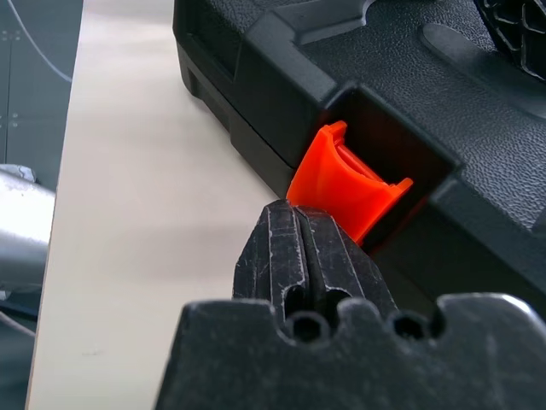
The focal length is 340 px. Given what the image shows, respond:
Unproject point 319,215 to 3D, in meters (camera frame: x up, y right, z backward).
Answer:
(-0.003, 0.013, -0.090)

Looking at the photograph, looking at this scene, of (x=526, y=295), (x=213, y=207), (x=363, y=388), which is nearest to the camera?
(x=363, y=388)

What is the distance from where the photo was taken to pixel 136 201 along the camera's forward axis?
0.482ft

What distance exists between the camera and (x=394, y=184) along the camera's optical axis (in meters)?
0.092

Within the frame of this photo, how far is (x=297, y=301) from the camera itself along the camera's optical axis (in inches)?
2.53

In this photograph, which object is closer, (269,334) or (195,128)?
(269,334)

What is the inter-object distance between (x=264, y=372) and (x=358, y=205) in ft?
0.170

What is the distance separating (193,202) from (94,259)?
4.5 cm

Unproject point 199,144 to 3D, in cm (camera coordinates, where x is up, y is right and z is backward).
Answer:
(2.9, -3.5, -16.6)

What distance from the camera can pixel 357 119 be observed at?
9.4cm

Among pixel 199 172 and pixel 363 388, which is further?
pixel 199 172

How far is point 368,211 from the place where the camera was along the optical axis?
0.284 ft

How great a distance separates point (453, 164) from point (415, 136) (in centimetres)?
1.2

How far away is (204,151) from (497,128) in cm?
11.9

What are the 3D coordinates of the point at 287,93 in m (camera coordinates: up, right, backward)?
(0.034, 0.005, -0.106)

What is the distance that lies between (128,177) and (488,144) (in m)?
0.137

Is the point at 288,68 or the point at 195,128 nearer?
the point at 288,68

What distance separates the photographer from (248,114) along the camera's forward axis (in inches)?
5.28

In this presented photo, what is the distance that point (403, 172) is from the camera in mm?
91

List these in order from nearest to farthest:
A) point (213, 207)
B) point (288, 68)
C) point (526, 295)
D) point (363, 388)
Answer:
point (363, 388), point (526, 295), point (288, 68), point (213, 207)

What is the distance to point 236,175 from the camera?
160mm

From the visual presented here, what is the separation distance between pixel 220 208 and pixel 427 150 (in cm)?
9.1

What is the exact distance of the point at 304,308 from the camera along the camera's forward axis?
0.066 meters
